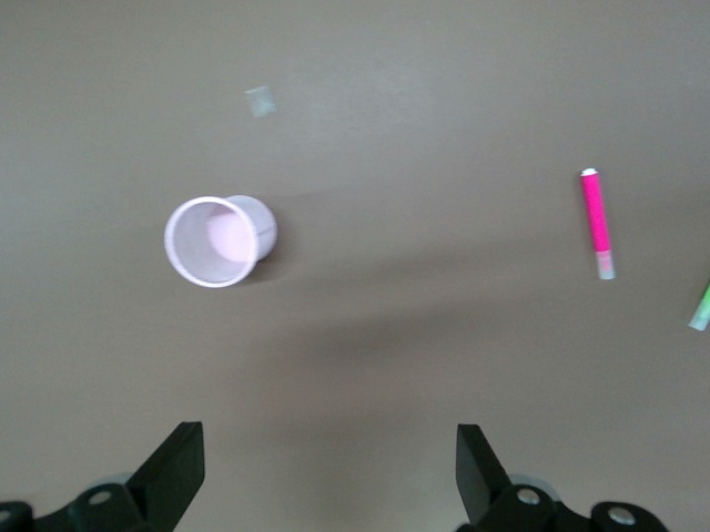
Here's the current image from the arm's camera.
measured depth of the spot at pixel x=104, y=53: 455 millimetres
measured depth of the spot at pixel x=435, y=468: 576 millimetres
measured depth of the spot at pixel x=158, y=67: 457 millimetres
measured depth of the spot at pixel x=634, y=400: 536 millimetres
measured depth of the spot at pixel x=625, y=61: 437 millimetres
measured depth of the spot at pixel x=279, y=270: 512 millimetres
